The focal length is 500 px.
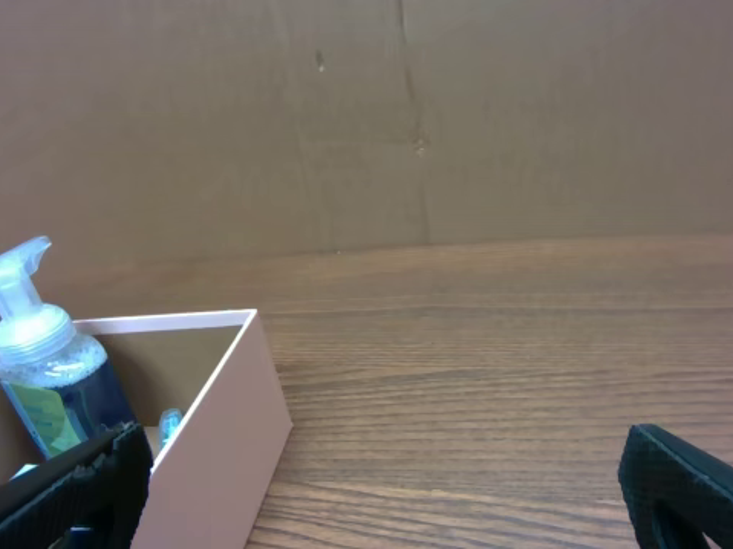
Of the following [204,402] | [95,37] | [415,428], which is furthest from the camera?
[95,37]

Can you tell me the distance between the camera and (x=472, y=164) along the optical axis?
0.577 meters

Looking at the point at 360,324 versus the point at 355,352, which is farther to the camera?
the point at 360,324

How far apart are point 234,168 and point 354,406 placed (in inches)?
15.23

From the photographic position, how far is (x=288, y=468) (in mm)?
342

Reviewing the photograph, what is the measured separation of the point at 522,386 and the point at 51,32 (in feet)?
2.224

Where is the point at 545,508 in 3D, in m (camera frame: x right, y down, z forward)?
(0.103, 0.134, 0.282)

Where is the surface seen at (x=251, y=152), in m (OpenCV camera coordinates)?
(-0.145, -0.155, 0.630)

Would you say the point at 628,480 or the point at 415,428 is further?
the point at 415,428

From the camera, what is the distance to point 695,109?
0.498 metres

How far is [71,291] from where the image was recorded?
2.287 feet

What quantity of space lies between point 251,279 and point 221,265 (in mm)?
83

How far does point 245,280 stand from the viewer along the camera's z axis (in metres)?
0.632

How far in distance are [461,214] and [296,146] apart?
22.1cm

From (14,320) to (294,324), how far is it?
254 millimetres

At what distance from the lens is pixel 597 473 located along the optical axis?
0.972 feet

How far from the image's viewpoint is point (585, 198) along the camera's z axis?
1.857ft

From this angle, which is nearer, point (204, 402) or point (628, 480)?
point (628, 480)

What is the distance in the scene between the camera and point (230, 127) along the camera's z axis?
0.620m

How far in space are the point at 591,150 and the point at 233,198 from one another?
0.446 meters

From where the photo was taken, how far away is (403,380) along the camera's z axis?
1.337ft

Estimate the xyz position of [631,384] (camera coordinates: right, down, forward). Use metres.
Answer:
(0.194, 0.081, 0.358)

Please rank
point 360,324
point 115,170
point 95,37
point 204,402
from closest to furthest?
point 204,402 → point 360,324 → point 95,37 → point 115,170
